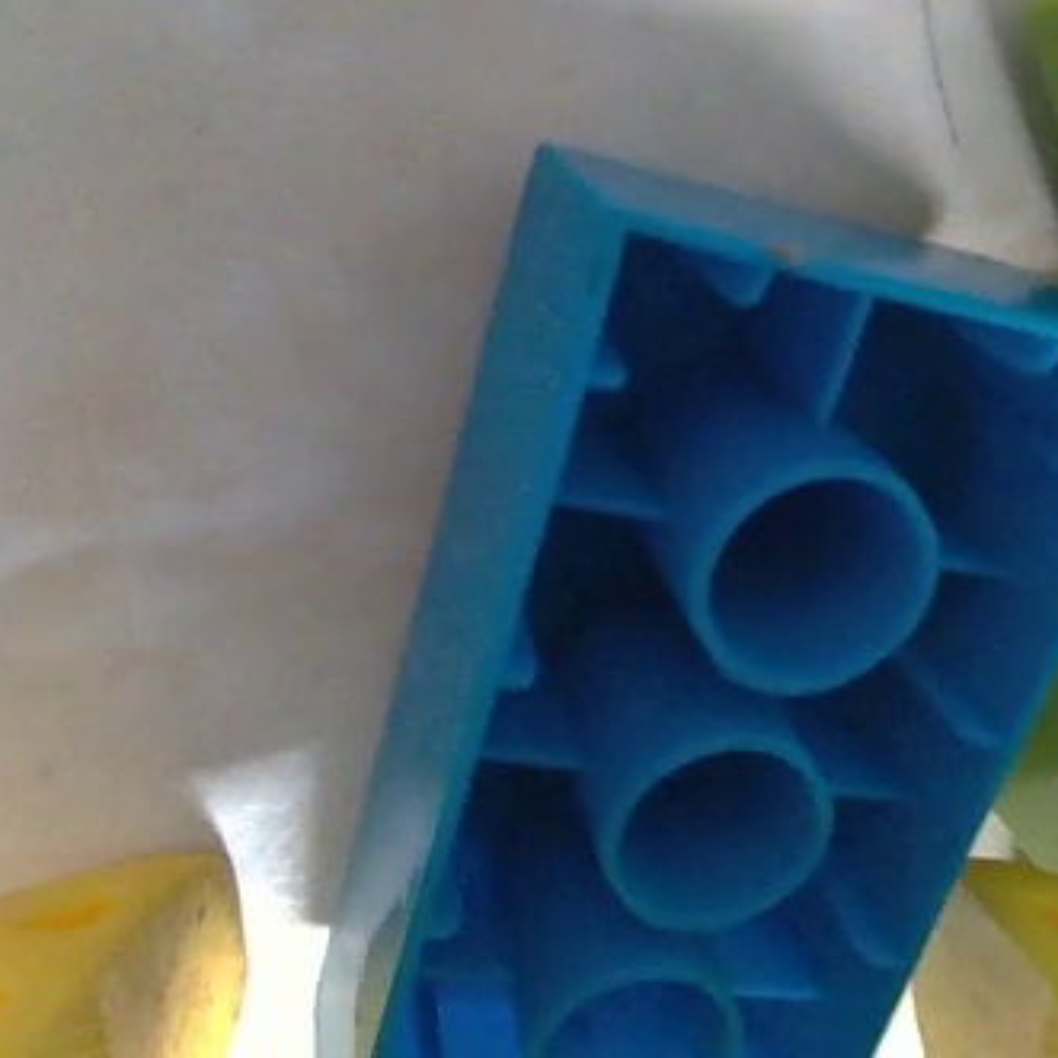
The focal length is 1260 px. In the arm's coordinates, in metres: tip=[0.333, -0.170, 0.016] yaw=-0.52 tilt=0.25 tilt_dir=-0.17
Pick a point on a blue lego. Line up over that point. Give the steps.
Blue lego: at (749, 733)
Going straight down, the gripper lands at: (574, 913)
Gap right in the picture ~ 0.005 m
Gap up in the picture ~ 0.027 m
Picture right, in the arm's axes = (cos(yaw), sin(yaw)) = (cos(-0.52), sin(-0.52)) = (0.868, -0.497)
Picture up, in the arm's axes = (-sin(yaw), cos(yaw)) = (0.497, 0.868)
Move = gap right * picture right + gap up * picture up = 0.005 * (0.868, -0.497) + 0.027 * (0.497, 0.868) = (0.018, 0.021) m
New position = tip + move = (0.333, -0.170) + (0.018, 0.021) = (0.351, -0.149) m
Length of the move = sqrt(0.018**2 + 0.021**2) = 0.028 m
Lined up to begin with (within 0.02 m)? 0.028 >= 0.02, so no
